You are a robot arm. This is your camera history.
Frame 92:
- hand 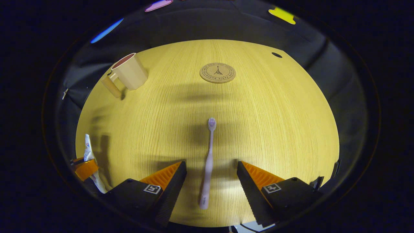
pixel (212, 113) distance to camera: 19 centimeters.
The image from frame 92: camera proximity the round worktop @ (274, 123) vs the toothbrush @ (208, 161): The toothbrush.
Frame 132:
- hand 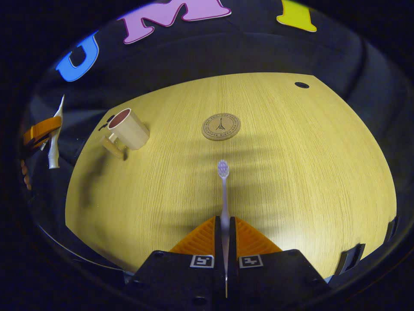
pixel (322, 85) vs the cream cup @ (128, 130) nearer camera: The cream cup @ (128, 130).
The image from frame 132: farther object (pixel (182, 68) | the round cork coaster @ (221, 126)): Pixel (182, 68).
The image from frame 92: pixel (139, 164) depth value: 15 centimeters.
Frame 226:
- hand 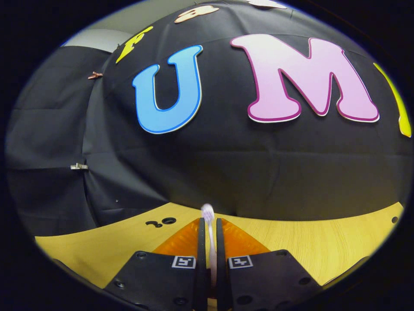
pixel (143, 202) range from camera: 57 centimeters.
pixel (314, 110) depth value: 22 centimeters.
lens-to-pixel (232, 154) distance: 36 centimeters.
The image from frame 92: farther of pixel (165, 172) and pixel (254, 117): Pixel (254, 117).
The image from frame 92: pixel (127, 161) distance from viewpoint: 15 centimeters.
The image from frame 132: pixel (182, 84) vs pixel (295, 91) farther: Pixel (182, 84).
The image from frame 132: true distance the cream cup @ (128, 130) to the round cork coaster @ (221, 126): 22 centimeters.
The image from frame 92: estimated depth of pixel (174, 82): 23 centimeters.
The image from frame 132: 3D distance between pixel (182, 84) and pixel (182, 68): 9 centimeters.
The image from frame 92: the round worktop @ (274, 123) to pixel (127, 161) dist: 31 centimeters.
